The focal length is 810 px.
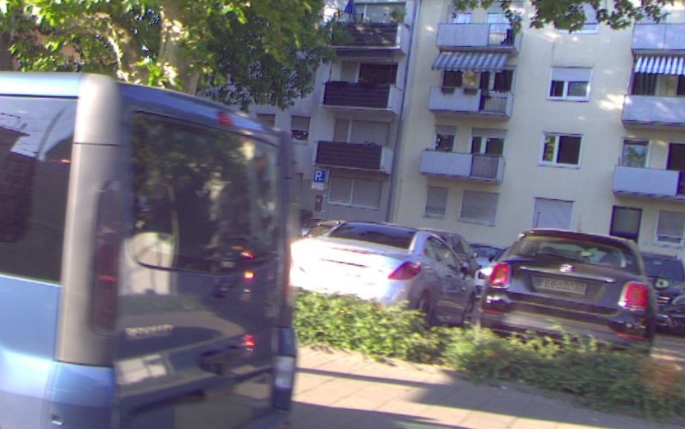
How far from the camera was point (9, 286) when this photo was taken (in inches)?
114

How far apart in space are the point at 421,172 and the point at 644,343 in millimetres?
29192

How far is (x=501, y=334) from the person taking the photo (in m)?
9.23

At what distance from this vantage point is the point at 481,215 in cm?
3831

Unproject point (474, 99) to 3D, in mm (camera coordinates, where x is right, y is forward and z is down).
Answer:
(5561, 37271, -4841)

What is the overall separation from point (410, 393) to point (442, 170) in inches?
1211

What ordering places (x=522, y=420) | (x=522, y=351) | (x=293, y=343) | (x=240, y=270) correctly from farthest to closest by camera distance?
(x=522, y=351), (x=522, y=420), (x=293, y=343), (x=240, y=270)

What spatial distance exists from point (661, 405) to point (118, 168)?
6099mm

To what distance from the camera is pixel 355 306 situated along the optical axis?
881cm

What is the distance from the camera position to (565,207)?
122 feet

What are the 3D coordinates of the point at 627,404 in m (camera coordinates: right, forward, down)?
(2.43, 7.67, 1.60)

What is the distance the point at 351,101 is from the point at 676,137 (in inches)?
529

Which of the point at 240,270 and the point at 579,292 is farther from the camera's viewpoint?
the point at 579,292

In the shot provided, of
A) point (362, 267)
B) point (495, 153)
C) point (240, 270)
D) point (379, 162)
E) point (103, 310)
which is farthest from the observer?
point (495, 153)

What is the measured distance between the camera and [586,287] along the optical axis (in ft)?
30.0

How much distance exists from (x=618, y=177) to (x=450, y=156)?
6700mm

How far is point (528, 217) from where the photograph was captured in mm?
37592

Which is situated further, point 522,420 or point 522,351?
point 522,351

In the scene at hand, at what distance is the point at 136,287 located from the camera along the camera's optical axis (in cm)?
298

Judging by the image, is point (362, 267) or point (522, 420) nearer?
point (522, 420)

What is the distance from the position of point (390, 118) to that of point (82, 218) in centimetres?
3733

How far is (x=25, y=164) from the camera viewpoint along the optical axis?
3.02 m

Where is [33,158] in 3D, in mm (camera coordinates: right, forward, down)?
(-1245, 3129, -219)
